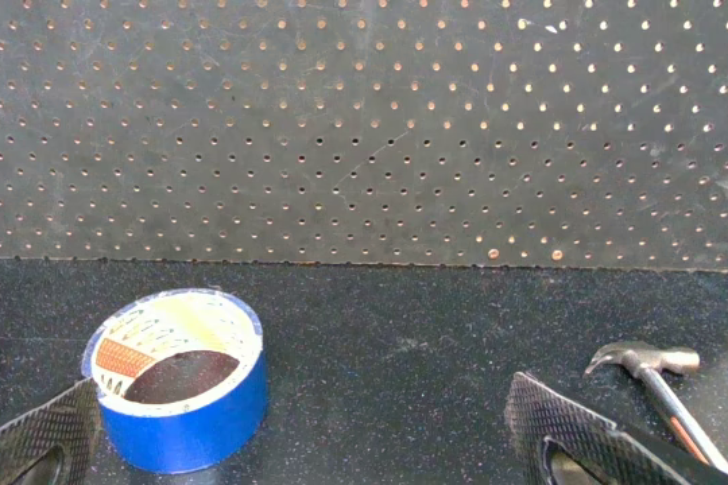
Is the tape roll at pixel (178, 385) beyond where the jaws end up after a 9 centimetres advance along their pointing direction?
a: Yes b: No
-> a: Yes
what correction lines the end effector up with the tape roll at pixel (178, 385)? horizontal and vertical
a: right by 7.9 centimetres, then up by 12.8 centimetres b: left by 7.9 centimetres, then down by 12.8 centimetres c: left by 7.9 centimetres, then up by 12.8 centimetres d: right by 7.9 centimetres, then down by 12.8 centimetres
-> b: left by 7.9 centimetres, then down by 12.8 centimetres
